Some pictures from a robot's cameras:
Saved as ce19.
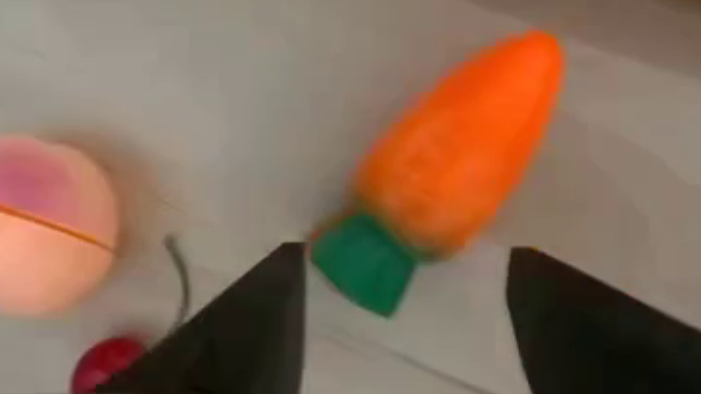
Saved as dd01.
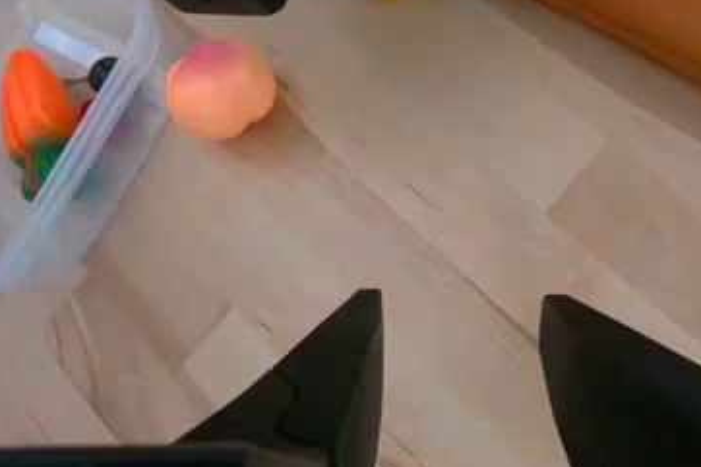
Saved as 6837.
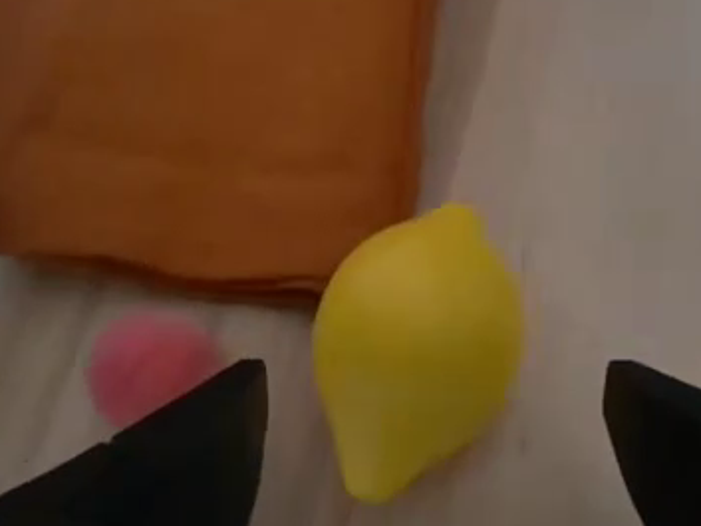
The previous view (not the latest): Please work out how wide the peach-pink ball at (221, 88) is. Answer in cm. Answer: 5.2
